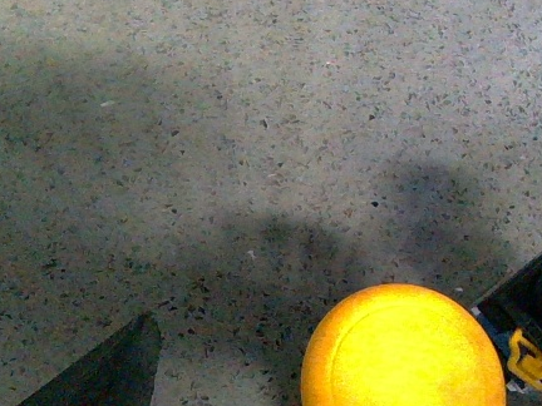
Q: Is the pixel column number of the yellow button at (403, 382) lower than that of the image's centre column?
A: no
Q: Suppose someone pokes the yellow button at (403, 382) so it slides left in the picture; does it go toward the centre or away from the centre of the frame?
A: toward the centre
